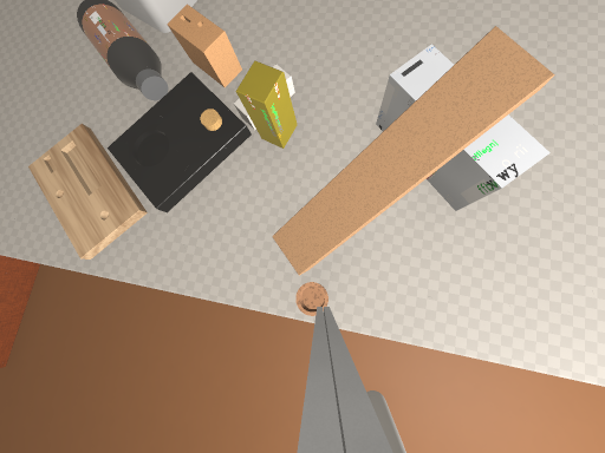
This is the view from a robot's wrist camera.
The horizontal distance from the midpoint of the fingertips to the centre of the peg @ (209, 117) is 22.9 cm.
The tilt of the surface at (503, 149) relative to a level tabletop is 0 degrees.
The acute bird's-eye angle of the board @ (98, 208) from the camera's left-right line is 51 degrees.
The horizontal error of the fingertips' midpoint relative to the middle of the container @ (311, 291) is 1.4 cm.
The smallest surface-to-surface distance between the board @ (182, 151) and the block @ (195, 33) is 1.5 cm.
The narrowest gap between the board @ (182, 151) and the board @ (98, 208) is 1.2 cm.
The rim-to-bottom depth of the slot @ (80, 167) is 0.8 cm.
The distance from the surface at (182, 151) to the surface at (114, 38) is 14.4 cm.
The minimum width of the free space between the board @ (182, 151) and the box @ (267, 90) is 1.4 cm.
